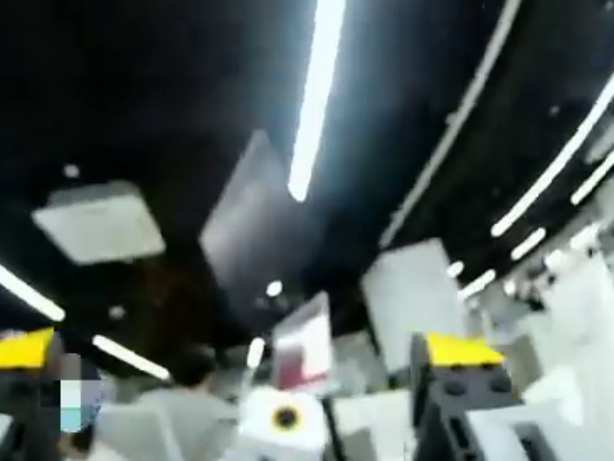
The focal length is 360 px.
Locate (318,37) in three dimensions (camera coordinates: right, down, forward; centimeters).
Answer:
(10.1, -105.8, 179.0)

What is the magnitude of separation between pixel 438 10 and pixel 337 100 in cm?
112.1

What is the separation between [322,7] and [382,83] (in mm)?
1242

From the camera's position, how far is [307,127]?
239.7 centimetres

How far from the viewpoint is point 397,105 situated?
9.801ft

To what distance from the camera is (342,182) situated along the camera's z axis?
3.74 meters

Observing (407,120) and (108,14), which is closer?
(108,14)

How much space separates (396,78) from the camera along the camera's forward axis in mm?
2723

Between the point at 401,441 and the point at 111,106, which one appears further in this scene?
the point at 111,106

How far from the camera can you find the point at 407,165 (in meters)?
3.78

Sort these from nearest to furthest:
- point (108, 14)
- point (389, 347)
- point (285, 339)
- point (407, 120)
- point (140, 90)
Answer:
1. point (285, 339)
2. point (108, 14)
3. point (140, 90)
4. point (407, 120)
5. point (389, 347)

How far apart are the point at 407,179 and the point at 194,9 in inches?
115.59

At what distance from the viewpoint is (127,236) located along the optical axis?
2970mm

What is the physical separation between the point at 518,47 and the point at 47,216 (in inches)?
176.23

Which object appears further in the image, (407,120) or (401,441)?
(407,120)

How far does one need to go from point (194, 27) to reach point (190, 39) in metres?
0.09

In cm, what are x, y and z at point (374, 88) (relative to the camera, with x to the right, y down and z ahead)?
(59.1, -114.5, 276.8)

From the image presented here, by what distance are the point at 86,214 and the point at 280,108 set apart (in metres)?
1.84

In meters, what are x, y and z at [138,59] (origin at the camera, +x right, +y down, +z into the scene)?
(-1.078, -1.115, 1.961)

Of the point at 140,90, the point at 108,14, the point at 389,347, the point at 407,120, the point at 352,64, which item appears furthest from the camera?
the point at 389,347

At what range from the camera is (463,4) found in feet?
7.05

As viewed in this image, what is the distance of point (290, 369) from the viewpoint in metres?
1.02

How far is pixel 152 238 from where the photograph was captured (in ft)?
10.17
